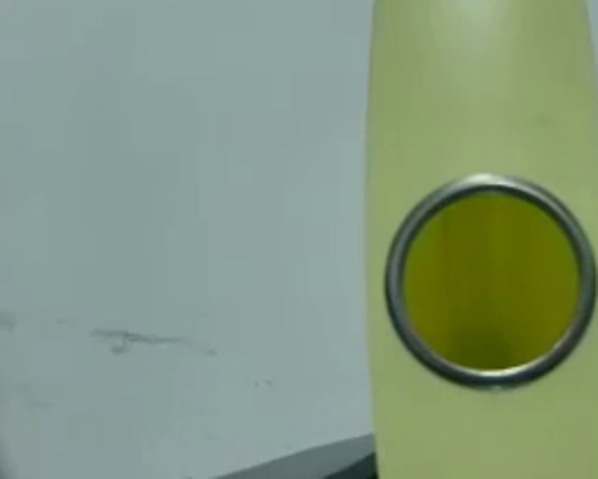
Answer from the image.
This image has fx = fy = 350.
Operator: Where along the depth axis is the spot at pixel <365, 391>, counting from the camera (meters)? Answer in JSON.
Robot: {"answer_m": 0.285}
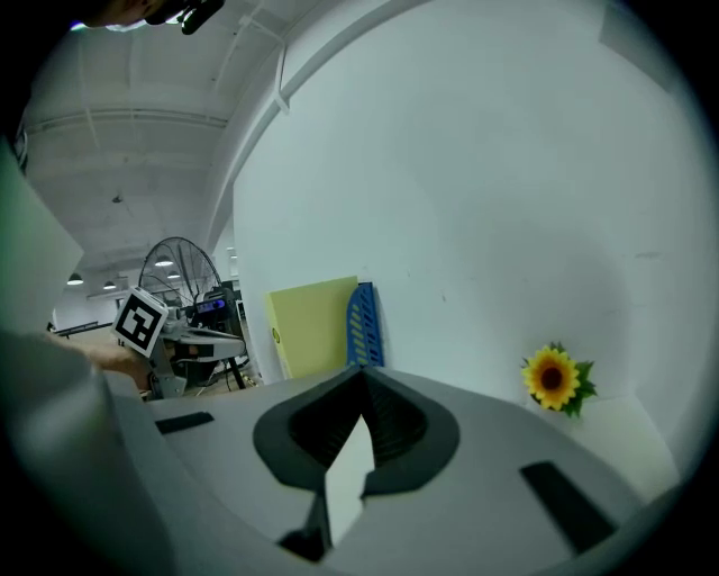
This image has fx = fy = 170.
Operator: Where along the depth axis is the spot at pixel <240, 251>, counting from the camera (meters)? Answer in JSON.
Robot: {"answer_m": 1.144}
